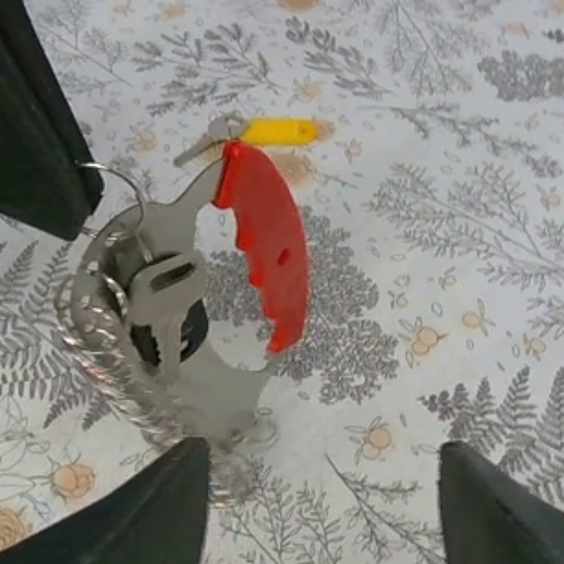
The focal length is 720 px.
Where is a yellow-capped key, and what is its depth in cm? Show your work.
Position in the image: (268, 131)
Endpoints: (244, 131), (316, 131)
Span in the image = 316 − 244 = 72 px
Actual span ≈ 4.3 cm
Distance from the camera = focal length × actual span ÷ span in the image = 720 × 4.3 ÷ 72 = 43.0 cm
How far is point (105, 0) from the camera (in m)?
0.523
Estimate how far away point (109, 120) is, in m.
0.449
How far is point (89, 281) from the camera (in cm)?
17.8
